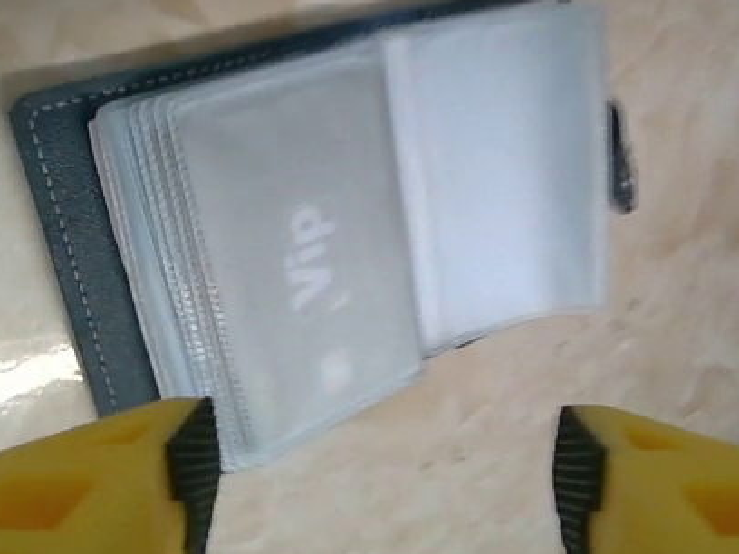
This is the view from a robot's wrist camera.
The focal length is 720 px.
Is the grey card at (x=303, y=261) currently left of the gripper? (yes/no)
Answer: yes
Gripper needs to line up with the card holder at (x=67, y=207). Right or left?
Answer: left
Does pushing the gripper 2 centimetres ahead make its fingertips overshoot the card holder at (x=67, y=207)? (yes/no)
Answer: no
